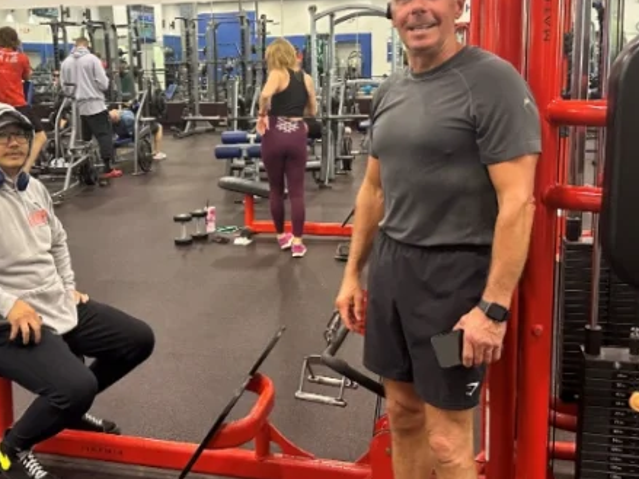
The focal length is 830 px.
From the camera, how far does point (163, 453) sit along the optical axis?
2.58 meters

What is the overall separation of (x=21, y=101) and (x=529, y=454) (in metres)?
6.58

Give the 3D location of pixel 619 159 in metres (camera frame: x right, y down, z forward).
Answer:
(0.46, -0.12, 1.34)

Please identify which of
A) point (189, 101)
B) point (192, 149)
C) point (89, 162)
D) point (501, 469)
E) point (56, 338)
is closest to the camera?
point (501, 469)

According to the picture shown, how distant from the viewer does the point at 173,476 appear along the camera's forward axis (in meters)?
2.57

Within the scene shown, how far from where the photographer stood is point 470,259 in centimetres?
171

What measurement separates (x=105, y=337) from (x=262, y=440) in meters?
0.59

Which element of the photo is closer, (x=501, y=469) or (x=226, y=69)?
(x=501, y=469)

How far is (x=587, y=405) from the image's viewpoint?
1.91m

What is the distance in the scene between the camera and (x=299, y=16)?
14.5m

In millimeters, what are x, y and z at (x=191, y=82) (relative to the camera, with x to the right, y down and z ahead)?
(-2154, -2642, 13839)

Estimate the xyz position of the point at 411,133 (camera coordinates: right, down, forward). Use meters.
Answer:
(0.18, -0.21, 1.70)

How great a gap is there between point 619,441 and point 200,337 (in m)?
2.37

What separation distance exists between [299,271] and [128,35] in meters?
8.89

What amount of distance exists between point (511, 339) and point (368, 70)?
12.8m

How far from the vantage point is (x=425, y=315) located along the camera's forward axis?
5.73ft

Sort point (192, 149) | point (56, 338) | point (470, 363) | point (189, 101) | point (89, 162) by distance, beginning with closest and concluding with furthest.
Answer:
point (470, 363)
point (56, 338)
point (89, 162)
point (192, 149)
point (189, 101)

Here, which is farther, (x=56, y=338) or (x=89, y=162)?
(x=89, y=162)

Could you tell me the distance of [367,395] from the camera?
3247 mm

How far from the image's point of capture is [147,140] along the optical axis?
967cm

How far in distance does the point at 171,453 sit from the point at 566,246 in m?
1.36

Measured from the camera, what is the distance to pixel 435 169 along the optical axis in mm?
1686
